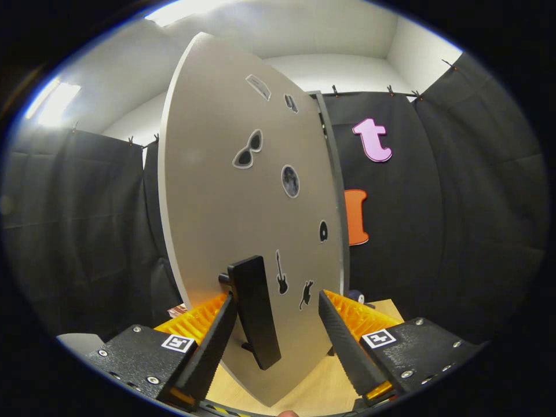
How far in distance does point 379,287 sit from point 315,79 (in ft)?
5.748

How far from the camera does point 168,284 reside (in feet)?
3.355

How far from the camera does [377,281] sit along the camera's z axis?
88.2 cm

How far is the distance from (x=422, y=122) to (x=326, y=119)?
2.991 feet

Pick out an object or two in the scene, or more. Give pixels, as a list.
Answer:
- grey cabinet door (225,191)
- black handle (255,310)

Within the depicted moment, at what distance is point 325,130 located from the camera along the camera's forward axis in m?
0.412

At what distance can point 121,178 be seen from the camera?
0.936 metres

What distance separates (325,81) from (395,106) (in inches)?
25.04

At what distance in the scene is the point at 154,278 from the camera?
965 millimetres

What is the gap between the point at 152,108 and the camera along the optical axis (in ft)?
4.992

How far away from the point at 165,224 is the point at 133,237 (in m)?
1.190

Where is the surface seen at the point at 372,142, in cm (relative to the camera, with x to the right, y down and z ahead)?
(51.0, -41.6, 87.8)

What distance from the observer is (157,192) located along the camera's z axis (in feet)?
3.658

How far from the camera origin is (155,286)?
0.945 m

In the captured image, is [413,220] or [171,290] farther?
[171,290]

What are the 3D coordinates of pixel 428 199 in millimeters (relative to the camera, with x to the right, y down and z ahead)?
(816, -67, 793)

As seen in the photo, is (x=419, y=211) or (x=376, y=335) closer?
(x=376, y=335)
